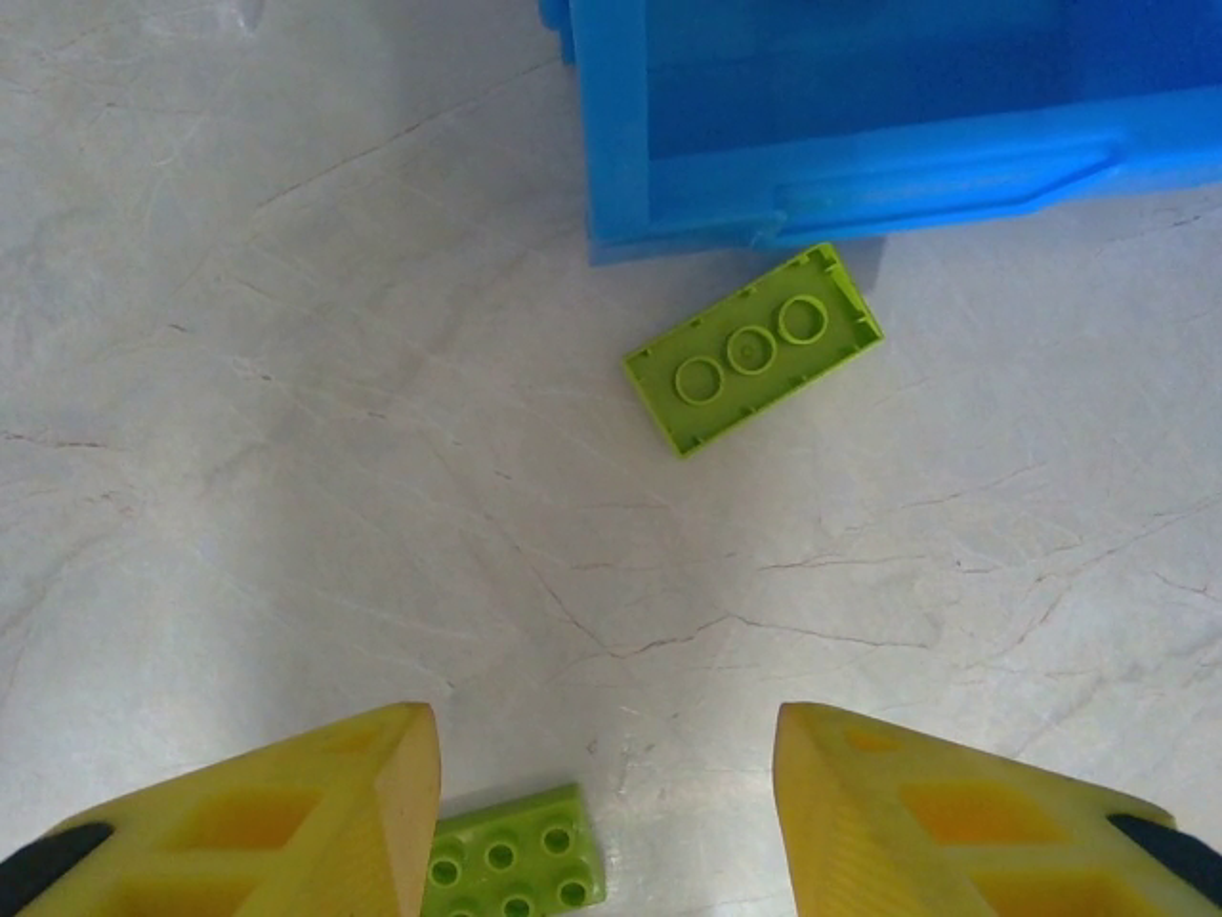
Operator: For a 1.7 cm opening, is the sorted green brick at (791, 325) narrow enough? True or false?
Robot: False.
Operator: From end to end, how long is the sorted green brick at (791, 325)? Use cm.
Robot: 6.3 cm.
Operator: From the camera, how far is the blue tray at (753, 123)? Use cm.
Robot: 20.5 cm.
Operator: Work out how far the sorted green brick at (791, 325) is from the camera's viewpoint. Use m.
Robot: 0.203 m.
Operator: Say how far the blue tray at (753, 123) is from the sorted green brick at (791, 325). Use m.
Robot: 0.057 m.
